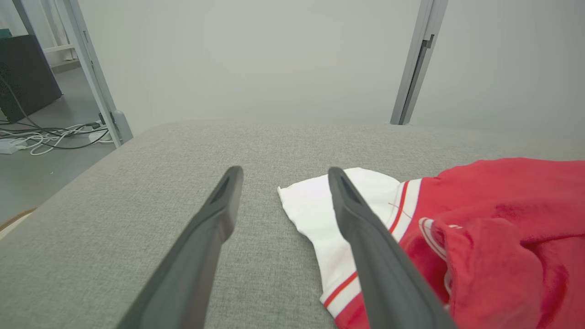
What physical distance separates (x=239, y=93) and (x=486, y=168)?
0.652 meters

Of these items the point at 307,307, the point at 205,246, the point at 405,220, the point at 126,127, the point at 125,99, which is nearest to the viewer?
the point at 205,246

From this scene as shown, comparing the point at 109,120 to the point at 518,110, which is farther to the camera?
the point at 109,120

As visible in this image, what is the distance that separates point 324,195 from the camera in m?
0.234

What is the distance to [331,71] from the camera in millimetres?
647

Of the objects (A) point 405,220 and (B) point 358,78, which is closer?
(A) point 405,220

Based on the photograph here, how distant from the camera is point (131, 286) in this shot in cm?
17.2

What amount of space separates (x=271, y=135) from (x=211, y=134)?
0.352 feet

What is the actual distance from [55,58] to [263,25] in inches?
132.15

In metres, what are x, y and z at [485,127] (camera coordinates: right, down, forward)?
(0.616, -0.106, 0.693)

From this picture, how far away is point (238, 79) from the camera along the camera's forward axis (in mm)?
691

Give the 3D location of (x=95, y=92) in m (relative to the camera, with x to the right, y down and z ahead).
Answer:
(-0.751, -0.262, 0.824)

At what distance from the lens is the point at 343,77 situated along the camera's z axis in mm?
654

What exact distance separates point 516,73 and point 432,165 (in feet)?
1.961

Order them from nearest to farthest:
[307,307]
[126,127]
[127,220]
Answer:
[307,307]
[127,220]
[126,127]

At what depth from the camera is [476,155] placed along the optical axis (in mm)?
319

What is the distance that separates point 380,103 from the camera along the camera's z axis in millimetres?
686

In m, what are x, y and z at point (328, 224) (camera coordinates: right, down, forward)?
(0.033, 0.057, 0.200)

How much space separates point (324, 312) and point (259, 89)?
650 millimetres

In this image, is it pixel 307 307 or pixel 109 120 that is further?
pixel 109 120

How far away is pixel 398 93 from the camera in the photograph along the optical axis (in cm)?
66.6

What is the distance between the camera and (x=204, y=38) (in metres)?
0.634

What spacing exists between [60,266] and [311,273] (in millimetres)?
219
